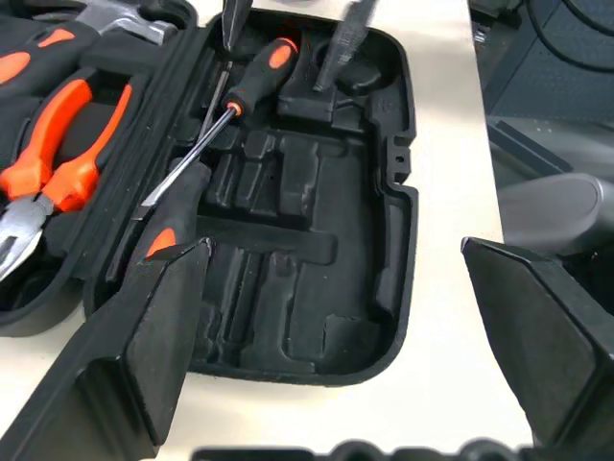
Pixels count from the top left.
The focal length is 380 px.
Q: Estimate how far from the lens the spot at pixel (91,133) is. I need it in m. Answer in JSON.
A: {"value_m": 0.210}
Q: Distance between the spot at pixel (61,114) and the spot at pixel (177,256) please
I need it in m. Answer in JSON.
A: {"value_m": 0.181}
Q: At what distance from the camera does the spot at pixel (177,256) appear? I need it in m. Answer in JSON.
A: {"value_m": 0.082}
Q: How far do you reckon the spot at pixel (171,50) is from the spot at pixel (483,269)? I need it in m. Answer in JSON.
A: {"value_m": 0.232}
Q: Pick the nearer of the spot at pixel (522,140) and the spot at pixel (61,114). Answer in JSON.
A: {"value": "spot at pixel (61,114)"}
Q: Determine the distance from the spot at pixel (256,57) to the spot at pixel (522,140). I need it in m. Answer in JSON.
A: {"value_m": 1.089}
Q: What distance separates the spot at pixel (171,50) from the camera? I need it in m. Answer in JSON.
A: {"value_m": 0.239}
